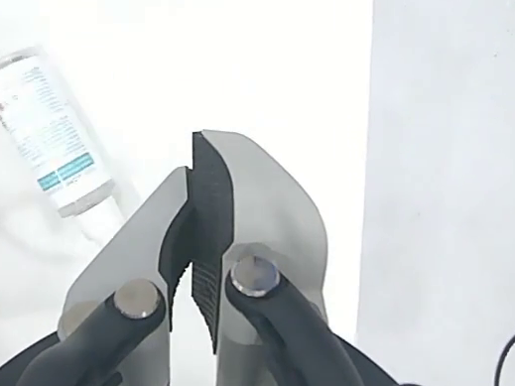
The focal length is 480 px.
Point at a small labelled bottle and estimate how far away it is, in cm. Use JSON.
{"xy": [47, 143], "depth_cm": 30.6}
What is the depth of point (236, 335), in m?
0.09
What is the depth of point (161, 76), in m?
0.30
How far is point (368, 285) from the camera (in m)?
0.92
